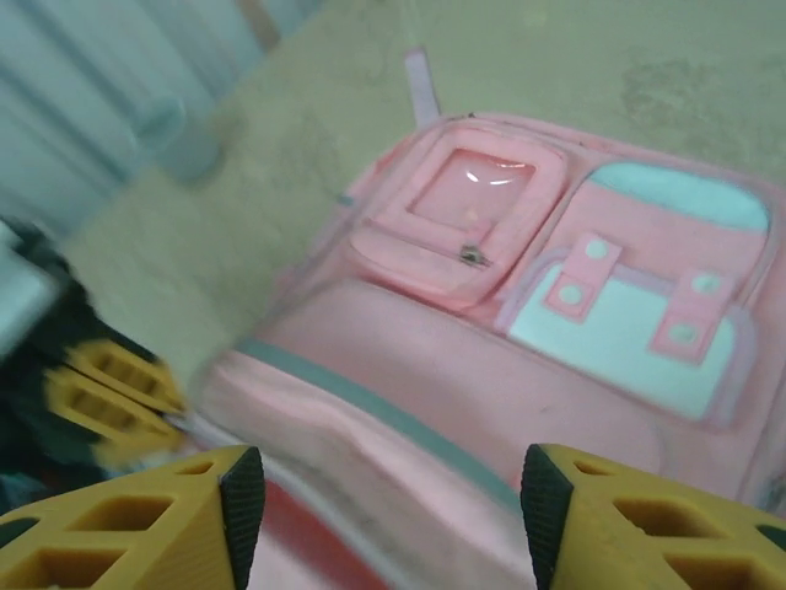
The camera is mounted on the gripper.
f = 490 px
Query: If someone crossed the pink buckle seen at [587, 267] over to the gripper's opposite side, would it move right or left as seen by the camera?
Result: left
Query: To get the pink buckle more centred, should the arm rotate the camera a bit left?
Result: no
